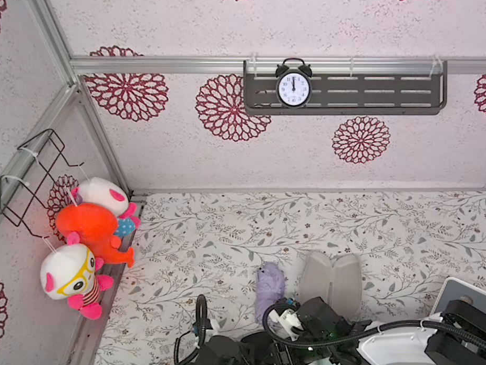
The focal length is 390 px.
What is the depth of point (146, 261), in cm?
107.7
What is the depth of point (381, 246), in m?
1.11
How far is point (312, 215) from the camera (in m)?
1.18
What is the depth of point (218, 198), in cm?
122.8
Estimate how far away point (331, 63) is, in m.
0.93
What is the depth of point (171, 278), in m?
1.04
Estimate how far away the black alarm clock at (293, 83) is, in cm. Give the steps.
Edge pixels: (293, 58), (293, 108)
True size ≈ 12.0 cm
Size in the image = 108 − 58 = 50 px
Depth = focal length × true size / size in the image = 390 × 12.0 / 50 = 93.6 cm
